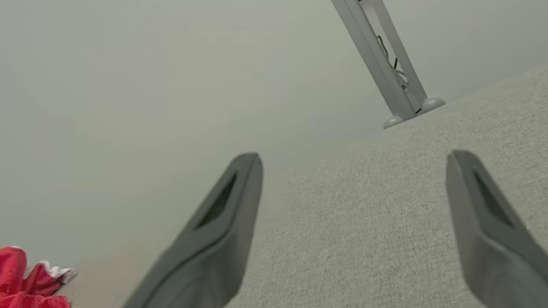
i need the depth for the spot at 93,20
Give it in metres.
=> 0.787 metres
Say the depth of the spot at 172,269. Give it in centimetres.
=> 7.9 centimetres
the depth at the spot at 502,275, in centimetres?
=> 7.4 centimetres
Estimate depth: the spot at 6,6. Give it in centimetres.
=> 80.2 centimetres
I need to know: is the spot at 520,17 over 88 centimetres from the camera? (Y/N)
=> N
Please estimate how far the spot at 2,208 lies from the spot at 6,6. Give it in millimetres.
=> 448 millimetres
